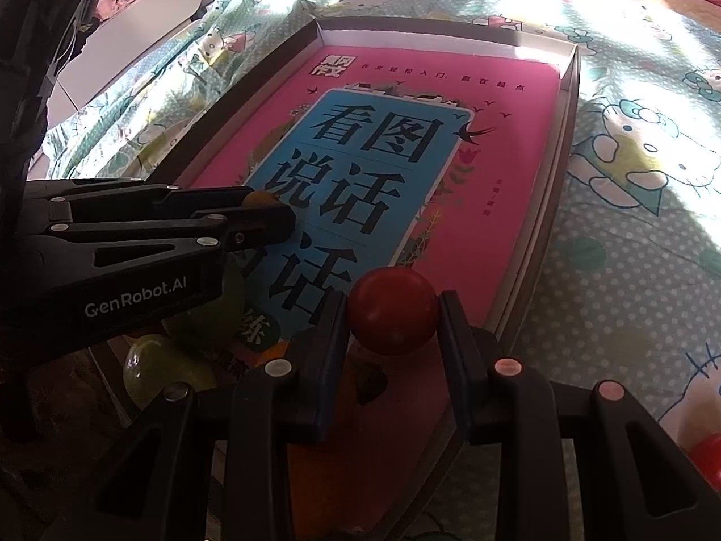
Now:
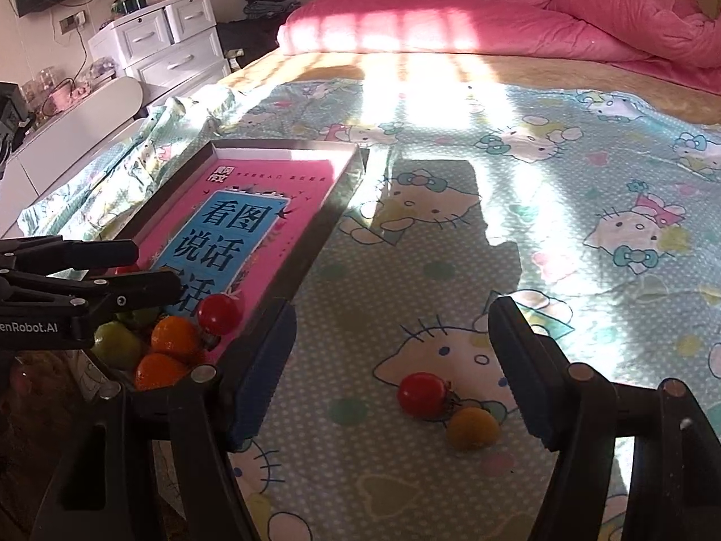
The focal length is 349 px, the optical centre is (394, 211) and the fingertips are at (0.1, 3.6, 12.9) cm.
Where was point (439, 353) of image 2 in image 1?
[719, 392]
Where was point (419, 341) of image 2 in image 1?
[704, 376]
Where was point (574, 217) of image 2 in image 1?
out of view
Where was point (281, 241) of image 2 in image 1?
[478, 184]
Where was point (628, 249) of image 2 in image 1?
out of view
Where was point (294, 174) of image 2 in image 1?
[469, 73]
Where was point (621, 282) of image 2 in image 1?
out of view
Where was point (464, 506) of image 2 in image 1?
out of view
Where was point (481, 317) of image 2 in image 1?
out of view
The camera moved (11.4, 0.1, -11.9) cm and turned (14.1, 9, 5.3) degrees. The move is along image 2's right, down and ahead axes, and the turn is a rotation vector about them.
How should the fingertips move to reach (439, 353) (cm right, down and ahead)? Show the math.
Match in image 1: (719, 392)
Lens distortion: too large to triangulate
Depth by eye ~ 20.7 cm
Right of the camera ~ 2.8 cm
Down from the camera ~ 9.0 cm
Offset = (right, down, depth) - fingertips = (2.8, 9.0, 20.7) - (0.1, 3.6, 12.9) = (2.7, 5.4, 7.8) cm
Would closing now pinch that exact spot? no
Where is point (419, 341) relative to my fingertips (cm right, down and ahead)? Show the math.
Match in image 1: (704, 376)
Lens distortion: too large to triangulate
Depth by eye ~ 21.5 cm
Right of the camera ~ 1.6 cm
Down from the camera ~ 8.4 cm
Offset = (right, down, depth) - fingertips = (1.6, 8.4, 21.5) - (0.1, 3.6, 12.9) = (1.5, 4.8, 8.6) cm
Would closing now pinch that exact spot? no
